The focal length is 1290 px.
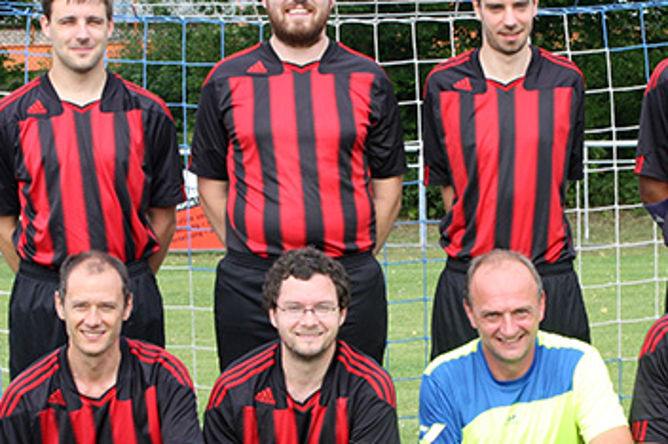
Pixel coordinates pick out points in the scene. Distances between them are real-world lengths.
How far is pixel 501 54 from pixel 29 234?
146cm

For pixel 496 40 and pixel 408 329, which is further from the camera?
pixel 408 329

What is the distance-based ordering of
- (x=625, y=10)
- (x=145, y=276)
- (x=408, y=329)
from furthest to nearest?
(x=408, y=329) > (x=625, y=10) > (x=145, y=276)

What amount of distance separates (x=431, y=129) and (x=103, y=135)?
3.11 ft

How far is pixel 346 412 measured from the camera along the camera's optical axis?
3302 millimetres

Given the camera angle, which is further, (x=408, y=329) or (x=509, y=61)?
(x=408, y=329)

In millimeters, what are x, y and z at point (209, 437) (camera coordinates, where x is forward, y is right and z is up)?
(3338, -320, -557)

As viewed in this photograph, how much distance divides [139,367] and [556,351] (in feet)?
3.60

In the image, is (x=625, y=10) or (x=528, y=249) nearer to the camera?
(x=528, y=249)

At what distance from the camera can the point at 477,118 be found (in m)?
3.73

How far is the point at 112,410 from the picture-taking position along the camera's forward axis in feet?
11.0

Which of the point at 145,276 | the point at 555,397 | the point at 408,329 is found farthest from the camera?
the point at 408,329

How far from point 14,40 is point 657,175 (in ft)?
19.1

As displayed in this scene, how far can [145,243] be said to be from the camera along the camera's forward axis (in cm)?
386

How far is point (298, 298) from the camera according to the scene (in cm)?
317

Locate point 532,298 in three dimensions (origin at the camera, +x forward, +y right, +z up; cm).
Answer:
(314, 49, -19)

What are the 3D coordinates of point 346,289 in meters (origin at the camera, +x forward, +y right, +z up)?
(3.29, 0.03, -0.17)

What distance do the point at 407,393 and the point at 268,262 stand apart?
12.3ft

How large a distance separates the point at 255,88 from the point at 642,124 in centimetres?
115

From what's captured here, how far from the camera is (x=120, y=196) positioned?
379 centimetres

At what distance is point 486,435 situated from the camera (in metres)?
3.27

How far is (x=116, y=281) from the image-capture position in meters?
3.29

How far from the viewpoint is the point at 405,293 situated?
1127 cm
